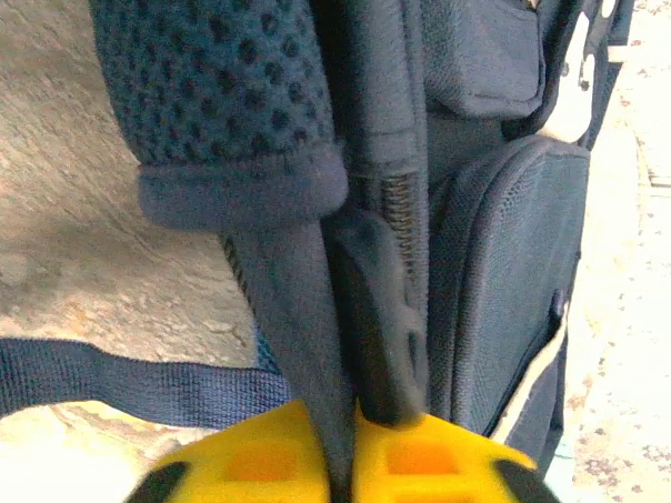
- the spot at (150,230) compared to the spot at (622,321), nearer: The spot at (150,230).
- est. distance the spot at (622,321) to the spot at (647,157): 10.5 in.
- 3D dist the spot at (60,353) to the spot at (150,230): 1.9 in.
- lens-to-spot at (60,353) distance: 5.0 in.
- front-most of the spot at (389,221), the spot at (647,157): The spot at (389,221).
- depth reading for the spot at (166,242): 6.3 in.
